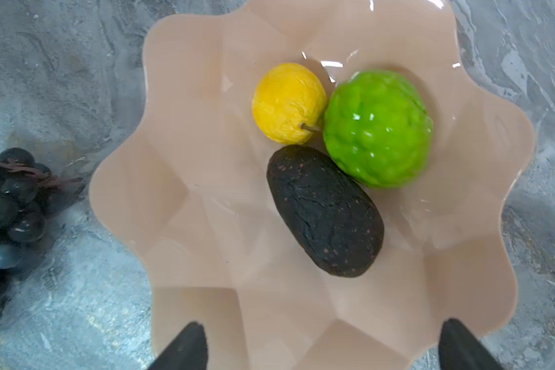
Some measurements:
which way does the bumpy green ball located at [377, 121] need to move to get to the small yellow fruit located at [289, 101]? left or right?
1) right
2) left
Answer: 2
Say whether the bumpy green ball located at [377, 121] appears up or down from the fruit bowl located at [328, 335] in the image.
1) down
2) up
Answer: 2
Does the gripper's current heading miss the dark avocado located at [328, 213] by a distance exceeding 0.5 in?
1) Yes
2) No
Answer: 1
